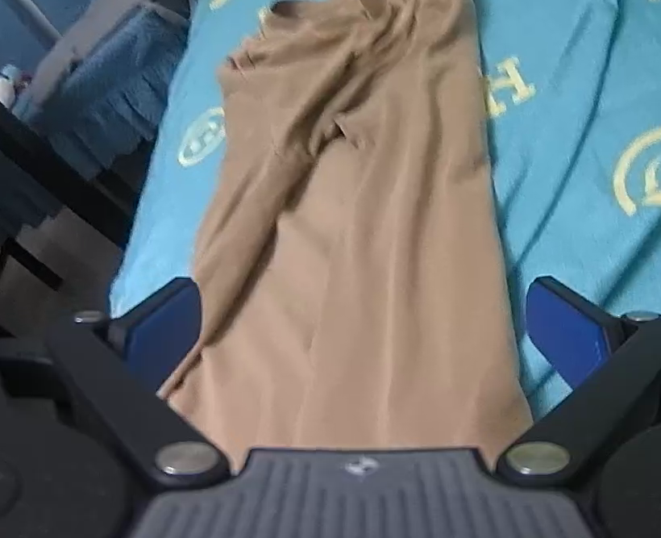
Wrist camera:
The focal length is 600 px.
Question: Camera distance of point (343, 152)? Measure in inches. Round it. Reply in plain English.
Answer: In camera coordinates, point (343, 152) has a depth of 17 inches.

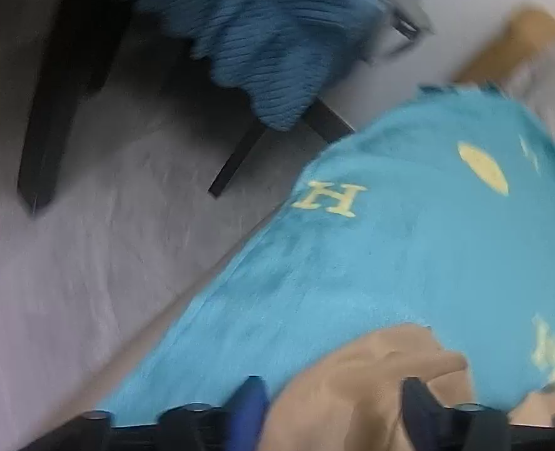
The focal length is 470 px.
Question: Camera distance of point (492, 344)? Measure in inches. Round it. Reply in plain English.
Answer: In camera coordinates, point (492, 344) has a depth of 10 inches.

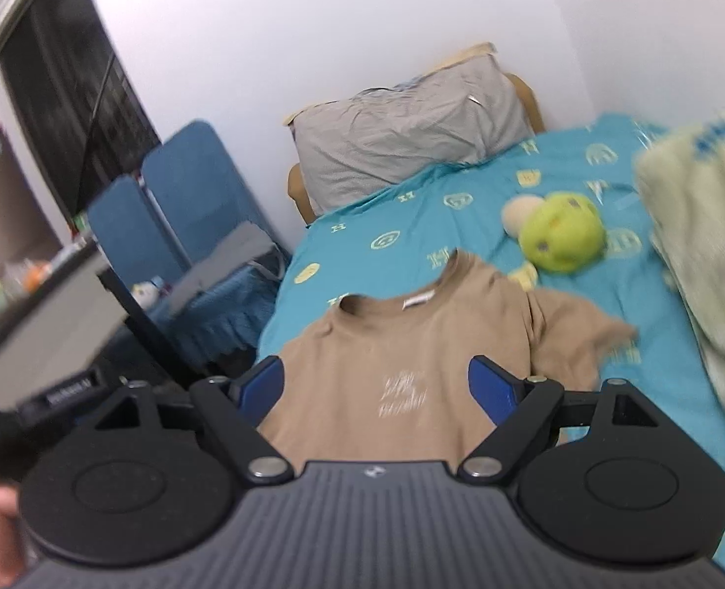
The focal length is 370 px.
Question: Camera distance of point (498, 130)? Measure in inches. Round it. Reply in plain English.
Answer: In camera coordinates, point (498, 130) has a depth of 35 inches.

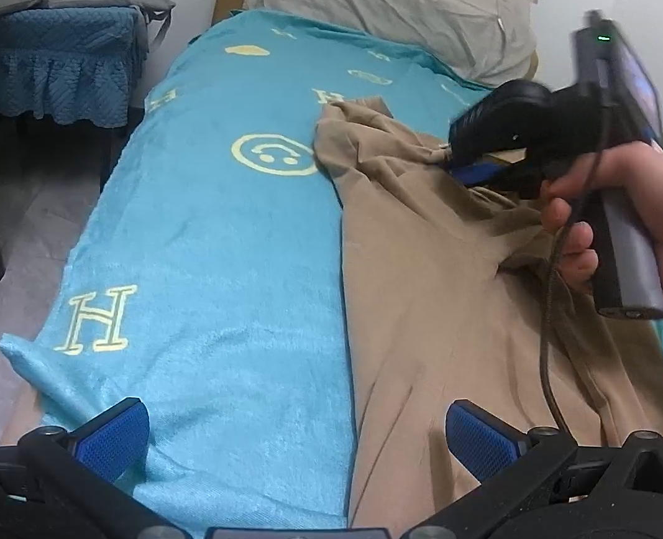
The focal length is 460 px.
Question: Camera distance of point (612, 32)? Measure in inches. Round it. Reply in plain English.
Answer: In camera coordinates, point (612, 32) has a depth of 8 inches.

